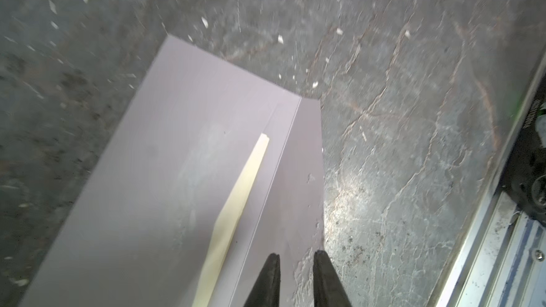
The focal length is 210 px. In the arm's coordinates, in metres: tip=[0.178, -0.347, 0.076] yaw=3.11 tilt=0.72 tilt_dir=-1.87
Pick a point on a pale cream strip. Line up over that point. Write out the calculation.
Pale cream strip: pixel (230, 214)
Spot straight below the gripper: (276, 241)
Gap right in the image ≈ -0.034 m
Gap up in the image ≈ 0.019 m
Image right, in the arm's axes = (cos(yaw), sin(yaw)) = (cos(3.11), sin(3.11)) = (-1.000, 0.032)
Image up, in the arm's axes = (-sin(yaw), cos(yaw)) = (-0.032, -1.000)
Move = gap right × image right + gap up × image up = -0.034 × (-1.000, 0.032) + 0.019 × (-0.032, -1.000) = (0.033, -0.020) m
New position = tip + move = (0.178, -0.347) + (0.033, -0.020) = (0.211, -0.367) m
Distance to move = √(0.033² + (-0.020)²) = 0.039 m
Already lined up (within 0.02 m)? 0.039 ≥ 0.02, so no
